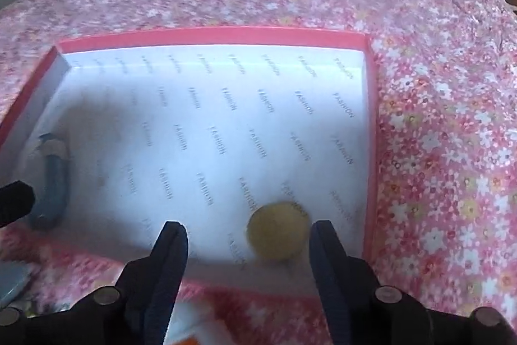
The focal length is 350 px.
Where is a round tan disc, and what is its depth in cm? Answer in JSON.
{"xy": [278, 225], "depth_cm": 17.8}
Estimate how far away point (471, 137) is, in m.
0.190
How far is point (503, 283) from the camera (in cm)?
13.8
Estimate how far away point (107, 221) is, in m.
0.207
